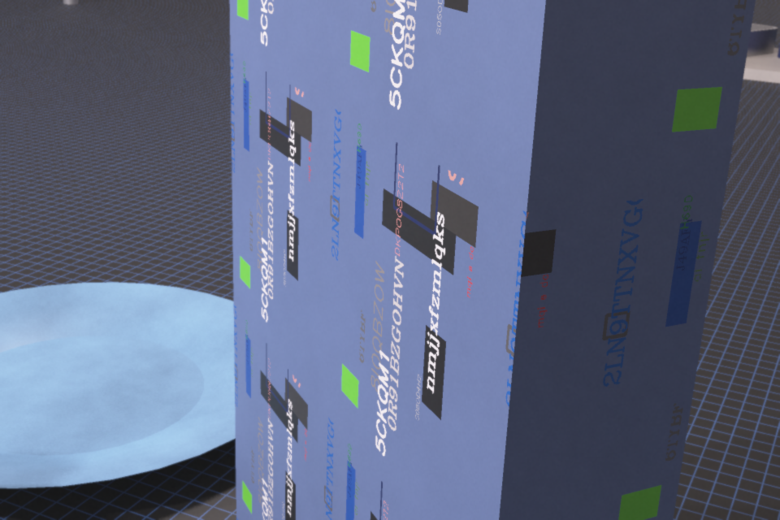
Operator: quick q: the spot at pixel x=271, y=382 farther from cam than the spot at pixel x=75, y=82? (yes/no)
Robot: No.
Operator: quick q: the spot at pixel x=600, y=75 farther from cam than the spot at pixel x=737, y=184? (yes/no)
Robot: No.
Operator: quick q: the spot at pixel x=440, y=417 farther from cam than the spot at pixel x=316, y=487? (yes/no)
Robot: No.
Operator: How far is the spot at pixel x=365, y=253 from where the picture was taken in centimetres? No need to be exact. Write numbers in words.
Robot: Twenty-nine centimetres.
